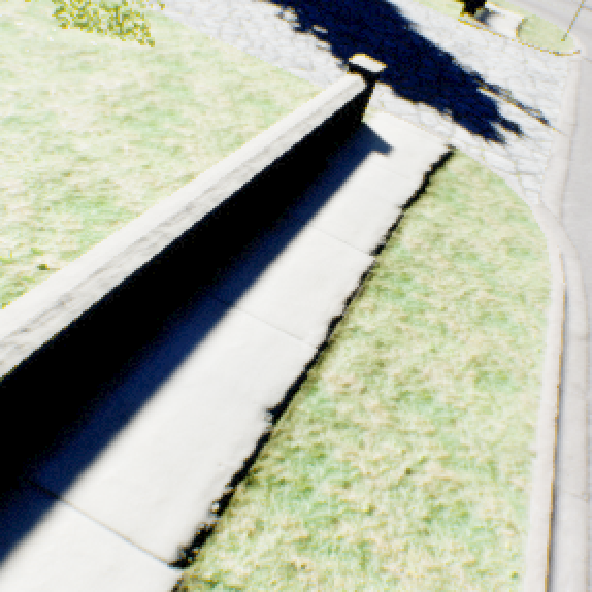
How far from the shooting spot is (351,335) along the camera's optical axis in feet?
19.4

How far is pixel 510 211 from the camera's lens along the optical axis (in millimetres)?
9003

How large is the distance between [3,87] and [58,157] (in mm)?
1572

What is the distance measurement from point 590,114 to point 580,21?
1409 centimetres

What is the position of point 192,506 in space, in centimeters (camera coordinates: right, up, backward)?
(-62, -127, -421)

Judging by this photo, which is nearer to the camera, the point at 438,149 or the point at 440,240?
the point at 440,240

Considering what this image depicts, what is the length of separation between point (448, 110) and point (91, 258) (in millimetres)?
8883

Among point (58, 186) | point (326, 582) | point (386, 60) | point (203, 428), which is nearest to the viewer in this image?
point (326, 582)

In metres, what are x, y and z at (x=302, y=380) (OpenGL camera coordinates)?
(0.06, -0.65, -5.32)

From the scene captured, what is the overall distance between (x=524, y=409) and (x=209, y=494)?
2994 mm

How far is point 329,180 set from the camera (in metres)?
8.10

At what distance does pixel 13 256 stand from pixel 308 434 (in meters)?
2.85

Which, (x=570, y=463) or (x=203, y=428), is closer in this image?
(x=203, y=428)

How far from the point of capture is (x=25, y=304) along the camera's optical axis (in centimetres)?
407

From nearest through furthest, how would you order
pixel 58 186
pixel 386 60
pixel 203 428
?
pixel 203 428 → pixel 58 186 → pixel 386 60

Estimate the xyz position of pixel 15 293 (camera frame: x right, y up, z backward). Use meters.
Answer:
(-2.18, 0.04, -5.26)

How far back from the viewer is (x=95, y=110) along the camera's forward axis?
7.91 m

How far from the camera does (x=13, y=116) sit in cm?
725

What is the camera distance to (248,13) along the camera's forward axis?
42.2 feet

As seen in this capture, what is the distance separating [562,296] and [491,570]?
13.2ft

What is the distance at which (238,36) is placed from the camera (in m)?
11.6

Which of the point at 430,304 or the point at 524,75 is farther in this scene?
the point at 524,75

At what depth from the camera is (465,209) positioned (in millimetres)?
8620
